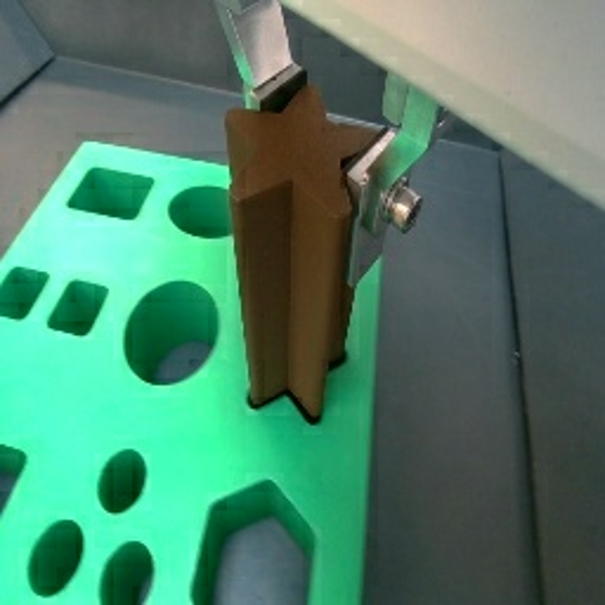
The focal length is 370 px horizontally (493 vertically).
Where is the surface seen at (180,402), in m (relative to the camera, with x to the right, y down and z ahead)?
(-0.057, 0.037, 0.182)

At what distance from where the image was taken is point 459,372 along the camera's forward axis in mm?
249

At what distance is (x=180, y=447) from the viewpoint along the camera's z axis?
17.2 cm

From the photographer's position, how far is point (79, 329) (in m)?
0.228

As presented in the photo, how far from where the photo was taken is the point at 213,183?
0.850 feet

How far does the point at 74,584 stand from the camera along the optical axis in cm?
14.5

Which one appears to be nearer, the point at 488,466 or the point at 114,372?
the point at 114,372

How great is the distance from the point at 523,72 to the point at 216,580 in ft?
0.644

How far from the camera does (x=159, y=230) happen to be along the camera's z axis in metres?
0.236

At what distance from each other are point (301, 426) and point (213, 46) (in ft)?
1.052

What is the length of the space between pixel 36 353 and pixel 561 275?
32.7 cm

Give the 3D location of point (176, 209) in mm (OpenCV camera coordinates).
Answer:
(-84, -49, 257)

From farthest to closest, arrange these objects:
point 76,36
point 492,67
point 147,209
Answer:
point 76,36 → point 147,209 → point 492,67

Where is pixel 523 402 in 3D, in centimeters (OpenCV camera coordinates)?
(14.9, 5.0, 24.0)

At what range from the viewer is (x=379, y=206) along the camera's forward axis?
111 mm

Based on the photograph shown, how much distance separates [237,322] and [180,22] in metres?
0.284

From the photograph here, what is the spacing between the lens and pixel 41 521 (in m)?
0.155

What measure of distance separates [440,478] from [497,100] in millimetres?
191

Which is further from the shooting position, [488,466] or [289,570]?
[488,466]

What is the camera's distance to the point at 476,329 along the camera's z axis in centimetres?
26.6

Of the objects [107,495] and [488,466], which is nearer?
[107,495]

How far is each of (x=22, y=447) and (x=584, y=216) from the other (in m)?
0.353

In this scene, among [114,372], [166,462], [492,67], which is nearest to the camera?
[492,67]
